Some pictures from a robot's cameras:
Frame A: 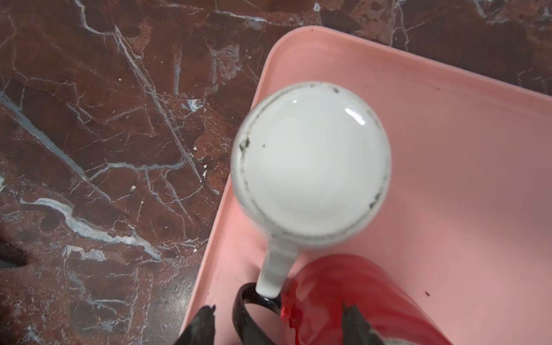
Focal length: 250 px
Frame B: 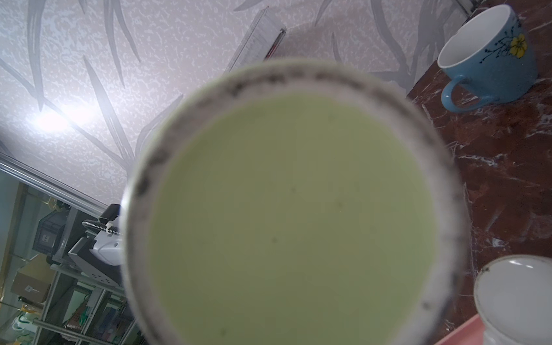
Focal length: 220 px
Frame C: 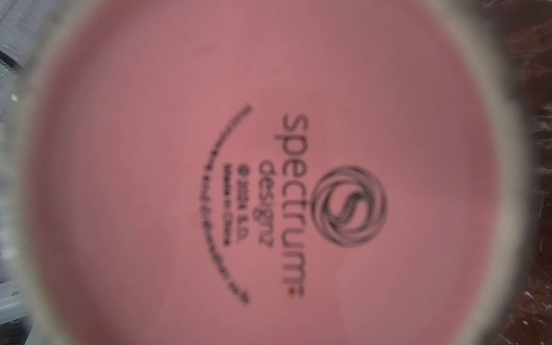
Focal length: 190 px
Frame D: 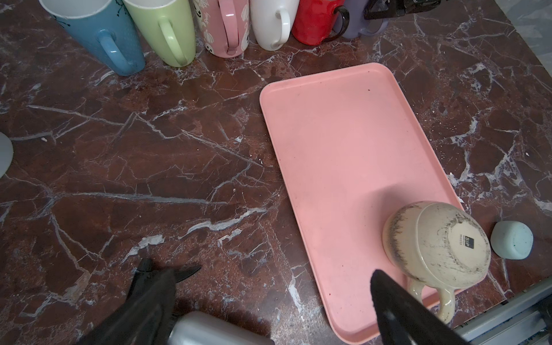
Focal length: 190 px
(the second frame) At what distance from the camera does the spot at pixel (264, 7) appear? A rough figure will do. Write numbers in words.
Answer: fifty-five centimetres
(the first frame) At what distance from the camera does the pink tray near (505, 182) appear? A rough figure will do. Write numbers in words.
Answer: eighteen centimetres
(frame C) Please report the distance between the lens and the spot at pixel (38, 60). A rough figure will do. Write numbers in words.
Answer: five centimetres
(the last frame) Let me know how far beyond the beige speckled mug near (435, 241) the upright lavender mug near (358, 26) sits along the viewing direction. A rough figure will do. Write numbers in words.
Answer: sixteen centimetres
